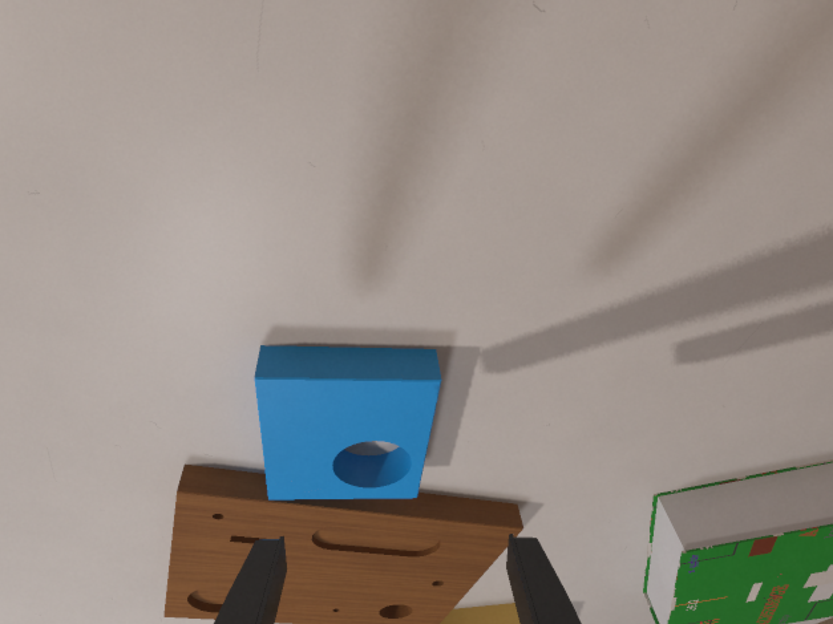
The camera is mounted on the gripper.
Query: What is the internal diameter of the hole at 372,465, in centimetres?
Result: 3.3 centimeters
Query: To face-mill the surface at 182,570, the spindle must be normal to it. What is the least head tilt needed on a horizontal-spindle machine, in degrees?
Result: 90°
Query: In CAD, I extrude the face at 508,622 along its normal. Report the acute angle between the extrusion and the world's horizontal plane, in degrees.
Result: 0°
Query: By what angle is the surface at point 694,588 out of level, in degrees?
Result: 0°
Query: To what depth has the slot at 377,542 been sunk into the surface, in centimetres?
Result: 0.3 centimeters
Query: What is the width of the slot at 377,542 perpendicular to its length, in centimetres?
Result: 2.4 centimeters
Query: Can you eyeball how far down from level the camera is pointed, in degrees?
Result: 50°
